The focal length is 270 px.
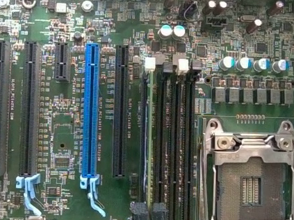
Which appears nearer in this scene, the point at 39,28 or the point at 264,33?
the point at 39,28

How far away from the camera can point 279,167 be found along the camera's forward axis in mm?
205

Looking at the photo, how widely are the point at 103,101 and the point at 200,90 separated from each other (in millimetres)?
71

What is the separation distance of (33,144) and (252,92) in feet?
0.520

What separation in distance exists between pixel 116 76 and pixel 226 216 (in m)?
0.127

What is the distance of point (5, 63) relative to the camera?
177mm

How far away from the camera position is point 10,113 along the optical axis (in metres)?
0.185

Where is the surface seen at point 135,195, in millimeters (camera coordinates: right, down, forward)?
(-8, 61, 194)

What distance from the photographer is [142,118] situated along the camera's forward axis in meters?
0.196

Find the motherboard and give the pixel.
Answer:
[63,127]

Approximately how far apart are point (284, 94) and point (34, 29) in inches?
7.34

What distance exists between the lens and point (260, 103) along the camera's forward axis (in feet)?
0.681

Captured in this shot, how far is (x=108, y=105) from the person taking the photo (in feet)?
0.636

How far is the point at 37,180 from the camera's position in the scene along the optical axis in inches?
7.18

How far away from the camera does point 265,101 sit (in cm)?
20.2

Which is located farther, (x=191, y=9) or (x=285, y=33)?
(x=285, y=33)

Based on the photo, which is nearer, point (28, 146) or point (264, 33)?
point (28, 146)

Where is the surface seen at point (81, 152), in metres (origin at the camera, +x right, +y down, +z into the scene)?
(-0.046, 0.030, 0.190)
